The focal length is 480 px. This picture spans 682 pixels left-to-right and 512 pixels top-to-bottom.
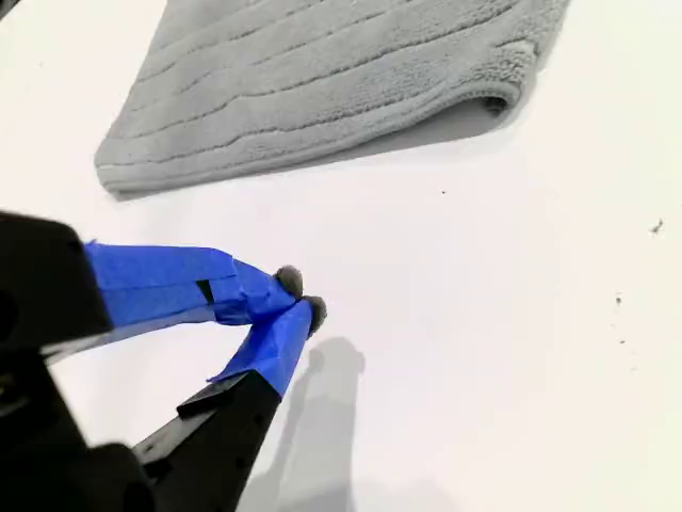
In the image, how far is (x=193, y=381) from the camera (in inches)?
7.41

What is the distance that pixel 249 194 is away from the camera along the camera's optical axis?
213 millimetres

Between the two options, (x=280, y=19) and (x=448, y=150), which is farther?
(x=280, y=19)

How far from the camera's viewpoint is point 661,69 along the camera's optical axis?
13.2 cm

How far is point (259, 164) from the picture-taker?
0.700 feet

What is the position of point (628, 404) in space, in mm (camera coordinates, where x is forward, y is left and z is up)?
(112, -66, -35)

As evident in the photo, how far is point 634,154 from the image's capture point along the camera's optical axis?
12.9 centimetres

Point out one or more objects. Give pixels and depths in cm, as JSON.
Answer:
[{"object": "towel", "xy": [321, 86], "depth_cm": 20.7}]

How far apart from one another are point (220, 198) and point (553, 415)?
0.542ft

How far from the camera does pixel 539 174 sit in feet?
0.464

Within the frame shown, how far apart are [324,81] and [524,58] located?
0.088 meters

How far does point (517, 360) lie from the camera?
0.420ft

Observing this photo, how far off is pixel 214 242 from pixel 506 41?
0.140m

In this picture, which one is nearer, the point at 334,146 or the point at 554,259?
the point at 554,259

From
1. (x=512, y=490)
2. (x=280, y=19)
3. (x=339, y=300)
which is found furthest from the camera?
(x=280, y=19)

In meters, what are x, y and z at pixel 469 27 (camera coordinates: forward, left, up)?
(0.166, -0.043, 0.078)

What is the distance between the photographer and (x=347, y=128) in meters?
0.187

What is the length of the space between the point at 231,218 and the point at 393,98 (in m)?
0.088
